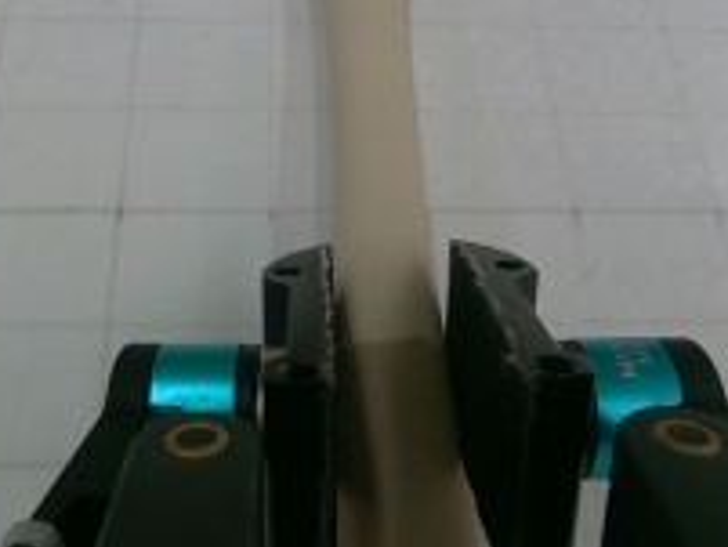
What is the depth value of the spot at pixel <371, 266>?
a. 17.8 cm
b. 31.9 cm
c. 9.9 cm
c
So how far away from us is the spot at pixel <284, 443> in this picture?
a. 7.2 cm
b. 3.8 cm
a
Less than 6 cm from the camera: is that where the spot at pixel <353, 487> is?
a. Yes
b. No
b
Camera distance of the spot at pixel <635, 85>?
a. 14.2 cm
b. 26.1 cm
a
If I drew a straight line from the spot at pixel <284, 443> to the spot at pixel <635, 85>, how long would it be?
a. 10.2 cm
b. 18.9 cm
a
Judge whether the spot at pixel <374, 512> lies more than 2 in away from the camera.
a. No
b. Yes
b
